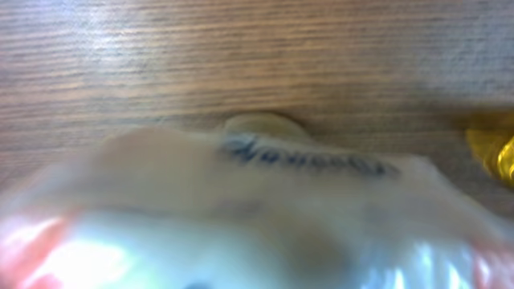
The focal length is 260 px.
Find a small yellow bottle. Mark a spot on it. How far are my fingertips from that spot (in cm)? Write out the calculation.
Where the fingertips would meet: pixel (255, 237), depth: about 9.5 cm
Small yellow bottle: pixel (490, 133), depth: about 13.5 cm
Ahead = object depth - fingertip depth = 13.5 - 9.5 = 4.0 cm
Right of the fingertips: about 12.2 cm
Down from the fingertips: about -4.0 cm
Total distance = sqrt(ahead^2 + right^2 + down^2) = sqrt(4.0^2 + 12.2^2 + (-4.0)^2) = 13.4 cm
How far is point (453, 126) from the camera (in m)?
0.134
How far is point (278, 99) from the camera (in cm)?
13.0
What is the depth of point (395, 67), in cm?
12.4
